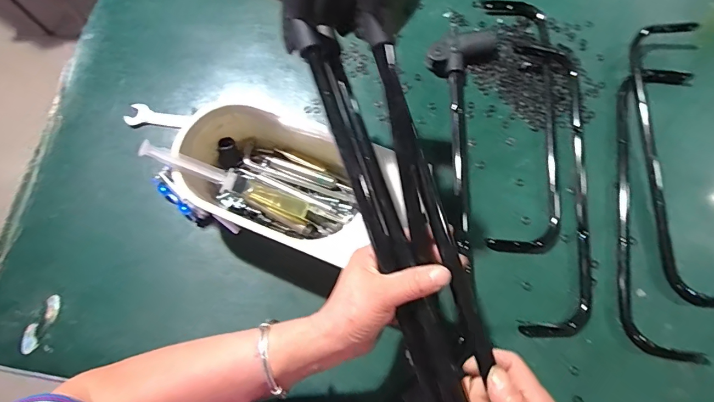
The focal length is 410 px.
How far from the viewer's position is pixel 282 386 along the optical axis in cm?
33.5

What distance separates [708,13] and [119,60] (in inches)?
32.18

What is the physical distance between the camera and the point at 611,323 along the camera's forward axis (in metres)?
0.474

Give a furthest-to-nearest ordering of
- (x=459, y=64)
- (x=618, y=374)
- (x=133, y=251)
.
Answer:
(x=459, y=64), (x=133, y=251), (x=618, y=374)

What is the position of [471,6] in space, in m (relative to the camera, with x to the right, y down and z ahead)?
(0.169, -0.287, 0.603)

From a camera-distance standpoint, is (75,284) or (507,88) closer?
(75,284)

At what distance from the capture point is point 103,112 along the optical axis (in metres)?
0.541

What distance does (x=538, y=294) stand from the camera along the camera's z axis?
1.576 ft

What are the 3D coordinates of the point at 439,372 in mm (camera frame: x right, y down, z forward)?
(68, 142, 339)

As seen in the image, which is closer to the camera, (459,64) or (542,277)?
(542,277)

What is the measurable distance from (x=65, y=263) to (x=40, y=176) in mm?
123

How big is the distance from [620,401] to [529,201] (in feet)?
0.772

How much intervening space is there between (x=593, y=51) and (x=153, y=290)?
2.180 ft

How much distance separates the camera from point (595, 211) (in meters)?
0.502

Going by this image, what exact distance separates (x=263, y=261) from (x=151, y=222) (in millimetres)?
150

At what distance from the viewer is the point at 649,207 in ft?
1.639

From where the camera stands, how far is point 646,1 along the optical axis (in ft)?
1.903

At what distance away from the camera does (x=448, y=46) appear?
557 millimetres

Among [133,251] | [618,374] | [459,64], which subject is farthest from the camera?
[459,64]

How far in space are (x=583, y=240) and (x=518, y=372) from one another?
0.231 meters

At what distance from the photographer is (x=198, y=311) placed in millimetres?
498

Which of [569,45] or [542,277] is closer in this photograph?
[542,277]

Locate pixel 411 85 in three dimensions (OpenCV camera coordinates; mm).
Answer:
(76, -160, 564)
